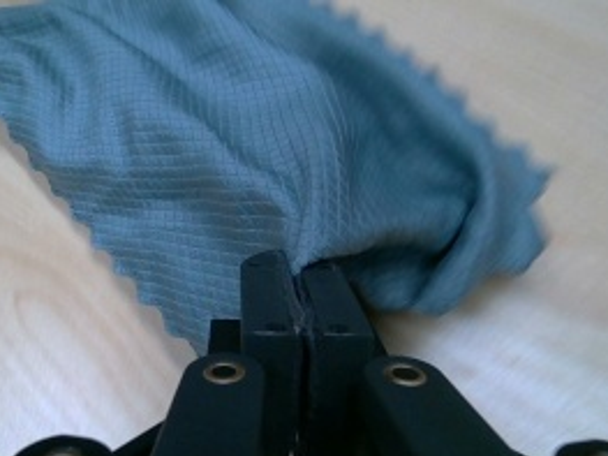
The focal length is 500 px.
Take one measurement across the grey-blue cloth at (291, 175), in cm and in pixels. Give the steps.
Actual span ≈ 16.0 cm
Edge pixels: (47, 175), (544, 175)
Span in pixels = 544 − 47 = 497 px
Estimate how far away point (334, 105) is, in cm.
13.7
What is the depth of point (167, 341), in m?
0.146
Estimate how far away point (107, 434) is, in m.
0.138
